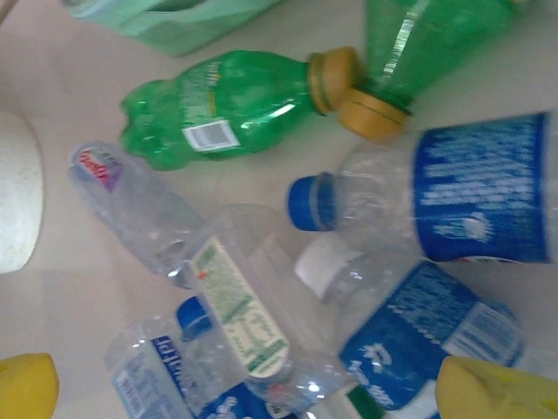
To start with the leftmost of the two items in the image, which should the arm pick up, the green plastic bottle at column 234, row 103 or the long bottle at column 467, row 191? the green plastic bottle
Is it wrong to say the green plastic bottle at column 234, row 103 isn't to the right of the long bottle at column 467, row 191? no
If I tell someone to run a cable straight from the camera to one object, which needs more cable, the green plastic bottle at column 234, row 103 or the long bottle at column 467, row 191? the green plastic bottle
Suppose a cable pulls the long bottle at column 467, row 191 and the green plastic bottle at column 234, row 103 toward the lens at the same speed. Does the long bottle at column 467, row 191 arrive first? yes
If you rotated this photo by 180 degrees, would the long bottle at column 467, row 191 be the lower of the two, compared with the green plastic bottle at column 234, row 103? no
